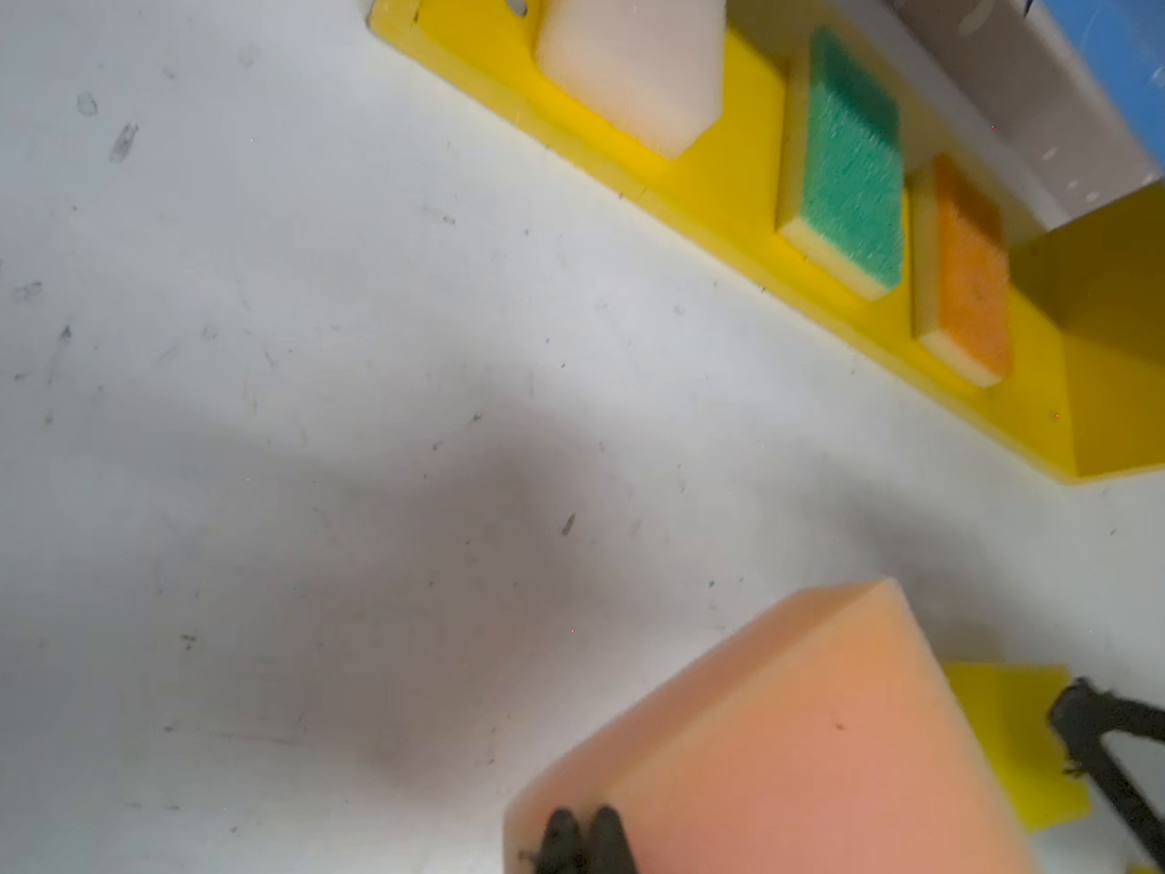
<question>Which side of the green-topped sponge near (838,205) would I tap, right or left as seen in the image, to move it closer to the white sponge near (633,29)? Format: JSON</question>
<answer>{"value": "right"}</answer>
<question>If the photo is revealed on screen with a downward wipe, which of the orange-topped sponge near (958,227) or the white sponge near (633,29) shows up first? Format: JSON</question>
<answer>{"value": "the white sponge"}</answer>
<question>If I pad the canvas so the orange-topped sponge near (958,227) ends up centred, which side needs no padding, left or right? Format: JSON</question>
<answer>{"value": "left"}</answer>
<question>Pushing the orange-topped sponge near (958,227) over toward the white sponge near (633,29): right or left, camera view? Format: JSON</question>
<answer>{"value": "left"}</answer>
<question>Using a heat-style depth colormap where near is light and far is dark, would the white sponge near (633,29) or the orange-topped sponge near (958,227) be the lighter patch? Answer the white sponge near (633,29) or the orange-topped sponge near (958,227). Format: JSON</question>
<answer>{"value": "the white sponge"}</answer>
